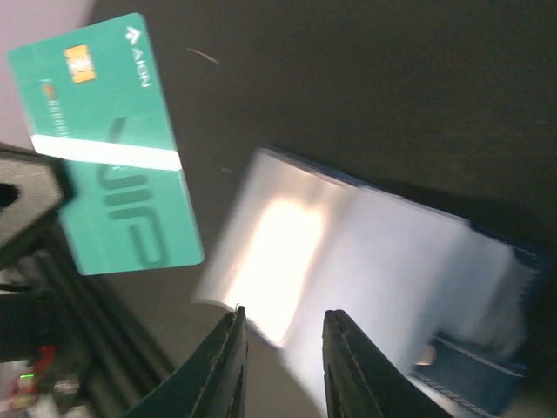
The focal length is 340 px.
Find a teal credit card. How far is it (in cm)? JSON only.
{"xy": [88, 82], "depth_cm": 11.3}
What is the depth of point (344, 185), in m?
0.171
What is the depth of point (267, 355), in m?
0.189
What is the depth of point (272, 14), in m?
0.241
